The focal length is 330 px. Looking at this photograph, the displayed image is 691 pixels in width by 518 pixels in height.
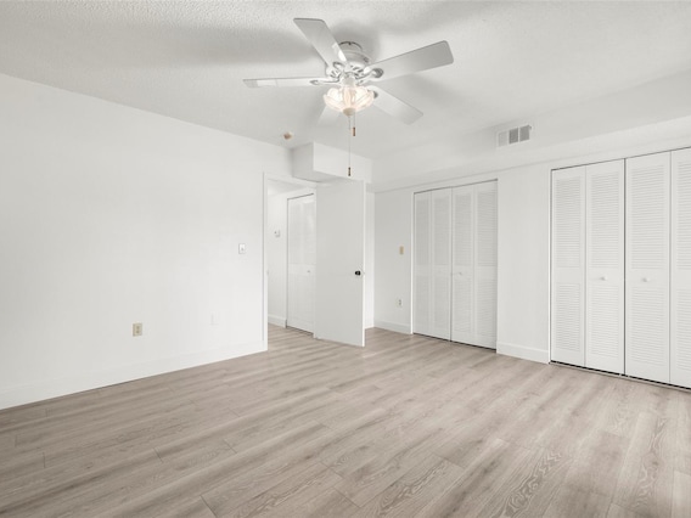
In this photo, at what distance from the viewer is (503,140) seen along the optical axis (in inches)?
135

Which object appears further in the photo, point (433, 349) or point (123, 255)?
point (433, 349)

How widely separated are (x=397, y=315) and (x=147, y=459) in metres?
3.89

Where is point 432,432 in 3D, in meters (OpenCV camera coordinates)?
(0.59, 1.18, 2.23)

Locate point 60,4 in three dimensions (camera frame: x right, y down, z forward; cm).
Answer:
(-160, -143, 191)

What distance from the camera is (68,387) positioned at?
2908 mm

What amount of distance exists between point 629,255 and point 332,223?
3.36m

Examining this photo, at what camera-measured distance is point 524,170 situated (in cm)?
382

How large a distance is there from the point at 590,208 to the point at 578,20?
2113 mm

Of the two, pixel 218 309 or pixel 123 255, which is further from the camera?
pixel 218 309

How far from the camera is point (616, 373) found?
3259 millimetres

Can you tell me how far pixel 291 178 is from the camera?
4.47 metres

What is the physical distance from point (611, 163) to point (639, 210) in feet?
1.79

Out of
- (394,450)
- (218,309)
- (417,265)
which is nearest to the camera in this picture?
(394,450)

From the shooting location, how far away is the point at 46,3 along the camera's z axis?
75.1 inches

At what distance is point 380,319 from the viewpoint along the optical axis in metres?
5.55

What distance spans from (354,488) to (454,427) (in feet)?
3.05

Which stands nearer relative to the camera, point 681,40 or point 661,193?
point 681,40

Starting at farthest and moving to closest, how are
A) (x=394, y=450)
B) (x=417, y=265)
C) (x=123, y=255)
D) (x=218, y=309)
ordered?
(x=417, y=265), (x=218, y=309), (x=123, y=255), (x=394, y=450)

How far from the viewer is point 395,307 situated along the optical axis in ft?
17.5

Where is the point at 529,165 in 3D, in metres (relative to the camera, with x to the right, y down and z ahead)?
(2.14, -1.08, 3.78)

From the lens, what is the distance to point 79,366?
2969mm

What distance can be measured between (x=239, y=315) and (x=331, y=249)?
1.51m
